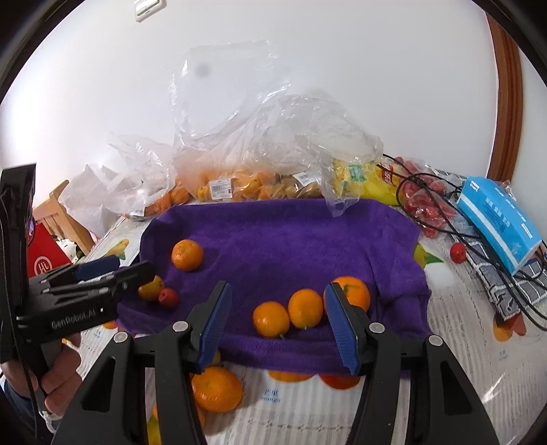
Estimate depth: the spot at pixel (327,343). 5.4 inches
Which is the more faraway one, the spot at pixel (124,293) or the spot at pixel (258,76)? the spot at pixel (258,76)
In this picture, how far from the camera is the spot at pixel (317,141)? 10.9 inches
